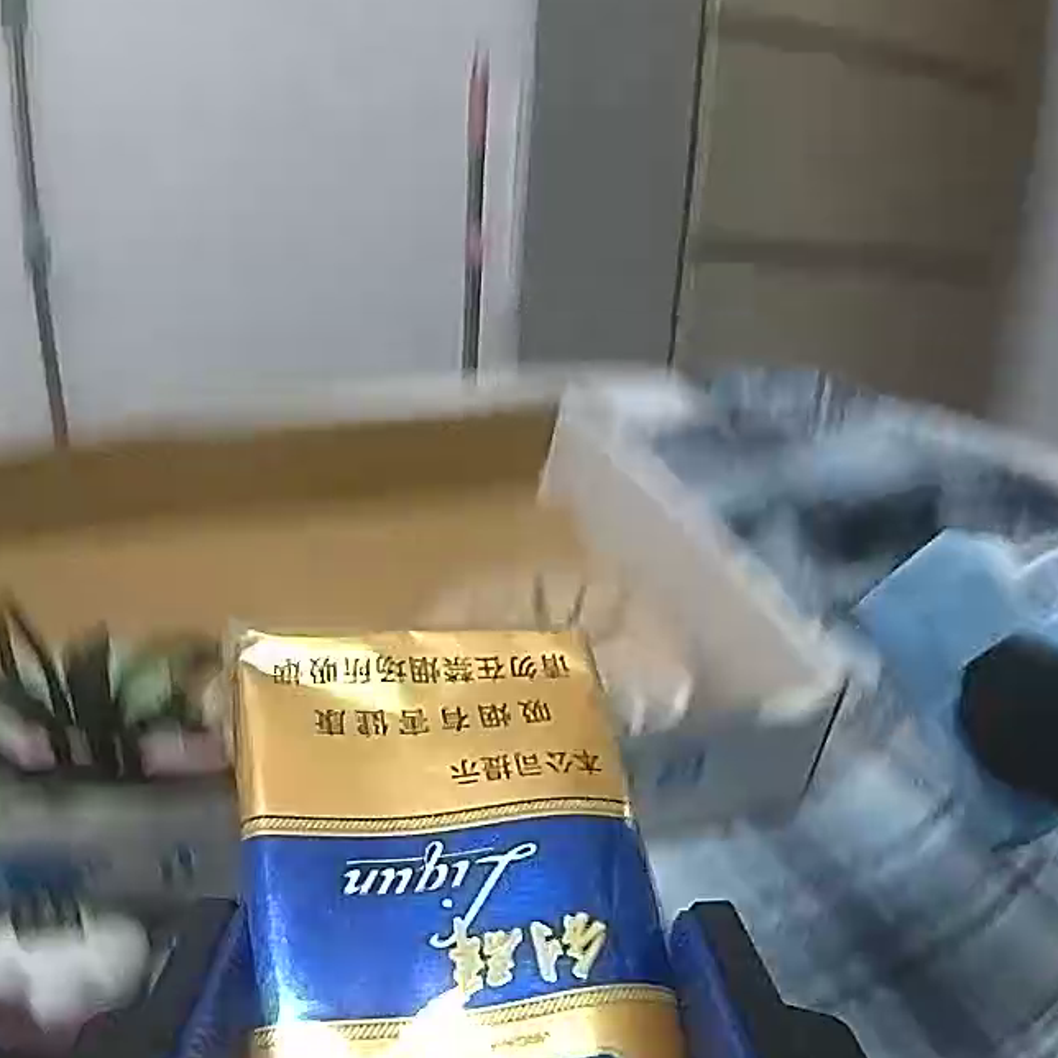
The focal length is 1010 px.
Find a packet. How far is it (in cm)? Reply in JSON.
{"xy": [469, 1047], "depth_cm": 10.7}
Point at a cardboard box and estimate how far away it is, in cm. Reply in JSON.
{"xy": [342, 513], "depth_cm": 36.6}
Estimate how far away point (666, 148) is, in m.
1.00
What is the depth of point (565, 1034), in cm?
10.9
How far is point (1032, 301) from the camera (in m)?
1.35
